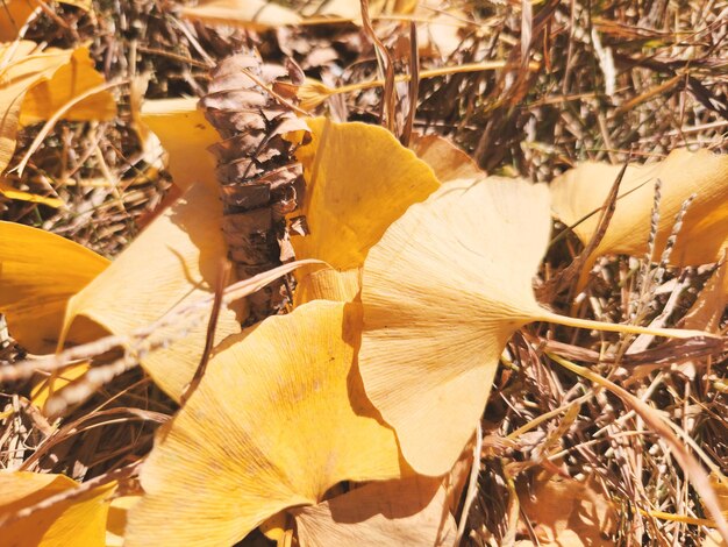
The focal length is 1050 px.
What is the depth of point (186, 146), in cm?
25.3
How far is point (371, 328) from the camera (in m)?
0.24
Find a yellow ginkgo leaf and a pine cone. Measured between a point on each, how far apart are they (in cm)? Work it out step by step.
Yellow ginkgo leaf: pixel (452, 310), depth ≈ 23.6 cm
Pine cone: pixel (256, 168), depth ≈ 24.0 cm
Offset in the image plane ≈ 5.5 cm
Depth offset = 24.0 - 23.6 = 0.4 cm
Distance = sqrt(offset in the image plane^2 + depth offset^2) = sqrt(5.5^2 + 0.4^2) = 5.5 cm
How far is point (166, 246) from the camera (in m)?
0.24
